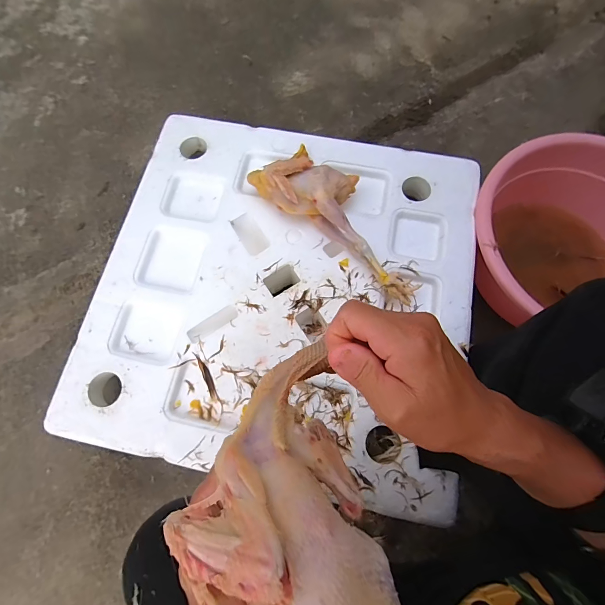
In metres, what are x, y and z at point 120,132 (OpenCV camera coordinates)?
(-0.458, -0.429, 0.853)

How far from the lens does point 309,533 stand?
0.175m

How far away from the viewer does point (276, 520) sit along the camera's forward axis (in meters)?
0.178

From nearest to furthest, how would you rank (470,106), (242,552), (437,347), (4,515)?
(242,552)
(437,347)
(4,515)
(470,106)

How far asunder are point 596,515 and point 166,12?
4.494 ft

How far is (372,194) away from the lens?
63.5 cm

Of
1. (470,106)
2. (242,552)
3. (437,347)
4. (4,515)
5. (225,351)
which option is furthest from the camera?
(470,106)

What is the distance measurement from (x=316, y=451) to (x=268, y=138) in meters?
0.607

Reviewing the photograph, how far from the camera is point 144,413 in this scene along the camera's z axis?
0.513m

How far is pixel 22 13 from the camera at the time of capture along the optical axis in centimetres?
96.6

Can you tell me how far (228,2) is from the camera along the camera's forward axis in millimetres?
994

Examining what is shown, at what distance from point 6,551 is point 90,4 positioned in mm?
1378

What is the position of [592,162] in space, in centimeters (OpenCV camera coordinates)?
(58.5, -28.3, 68.2)

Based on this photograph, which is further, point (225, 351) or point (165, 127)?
point (165, 127)

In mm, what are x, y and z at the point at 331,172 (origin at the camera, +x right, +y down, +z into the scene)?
(49, -220, 573)

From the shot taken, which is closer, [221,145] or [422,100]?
[221,145]

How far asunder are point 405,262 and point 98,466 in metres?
0.677

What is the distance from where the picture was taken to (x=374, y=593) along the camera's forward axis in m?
0.173

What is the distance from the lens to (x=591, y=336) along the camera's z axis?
339 mm

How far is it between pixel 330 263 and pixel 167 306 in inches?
11.16

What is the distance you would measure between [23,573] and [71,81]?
1110 millimetres

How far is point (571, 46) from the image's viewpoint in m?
0.965

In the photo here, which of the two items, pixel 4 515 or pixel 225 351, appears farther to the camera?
pixel 4 515
